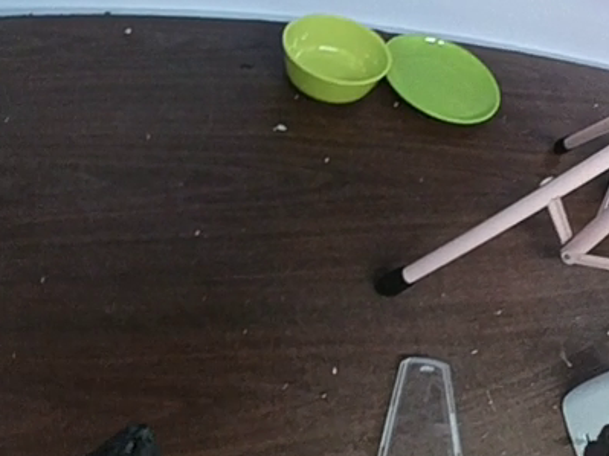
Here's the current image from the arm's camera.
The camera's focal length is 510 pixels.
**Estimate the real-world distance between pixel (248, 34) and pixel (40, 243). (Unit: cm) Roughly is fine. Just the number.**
33

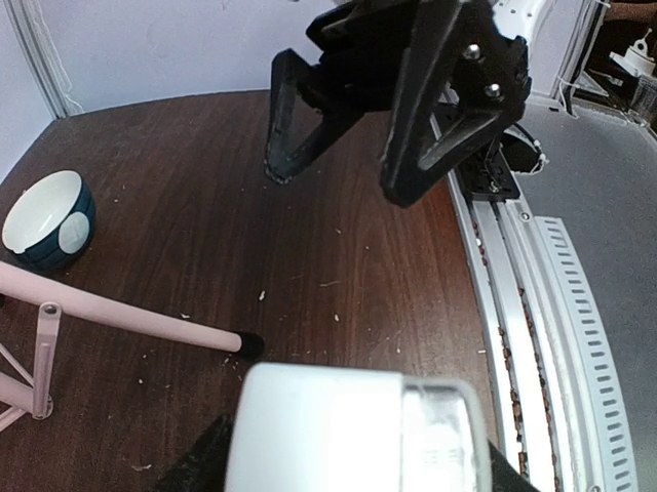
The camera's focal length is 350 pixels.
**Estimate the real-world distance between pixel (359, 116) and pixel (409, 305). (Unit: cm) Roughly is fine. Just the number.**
15

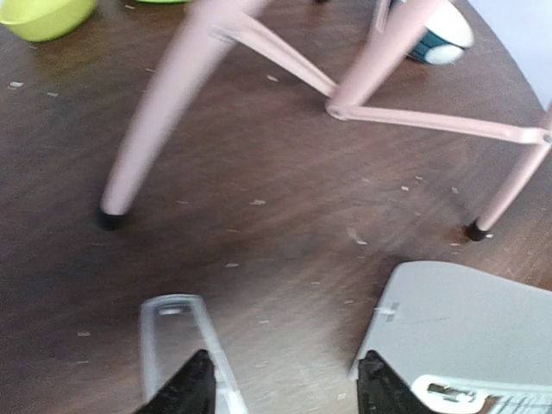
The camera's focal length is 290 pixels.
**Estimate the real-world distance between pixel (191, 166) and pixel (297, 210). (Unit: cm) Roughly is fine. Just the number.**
8

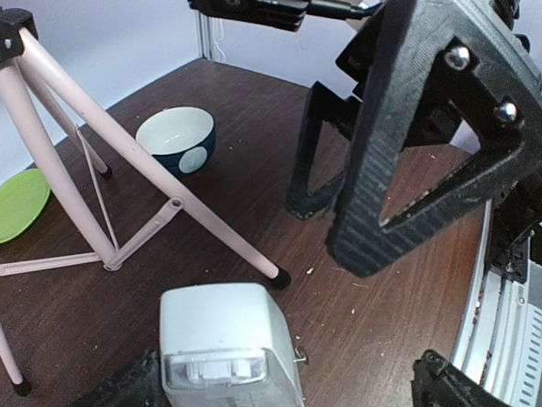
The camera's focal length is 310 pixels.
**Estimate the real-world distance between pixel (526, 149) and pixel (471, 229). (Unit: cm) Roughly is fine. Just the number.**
37

